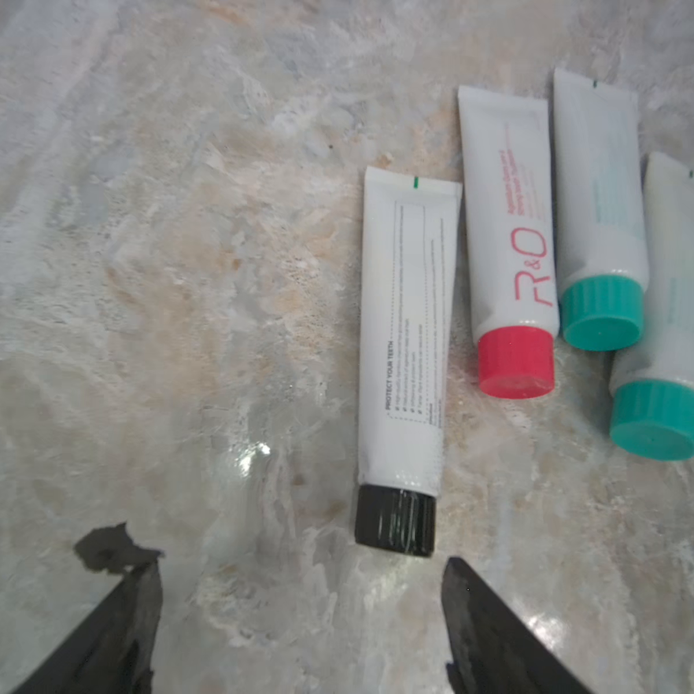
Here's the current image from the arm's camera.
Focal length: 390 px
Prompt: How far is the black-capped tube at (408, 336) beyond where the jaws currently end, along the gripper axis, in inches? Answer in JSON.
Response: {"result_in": 3.1}

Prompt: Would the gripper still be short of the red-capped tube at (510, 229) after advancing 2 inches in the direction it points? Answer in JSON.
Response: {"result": true}

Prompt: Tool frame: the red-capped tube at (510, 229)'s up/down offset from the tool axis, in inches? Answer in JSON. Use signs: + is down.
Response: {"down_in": -2.2}

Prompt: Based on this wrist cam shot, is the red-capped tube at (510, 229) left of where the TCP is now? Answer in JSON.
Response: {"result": false}

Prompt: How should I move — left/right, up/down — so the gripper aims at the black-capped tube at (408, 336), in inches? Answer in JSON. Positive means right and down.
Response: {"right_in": 1.6, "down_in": -0.9}

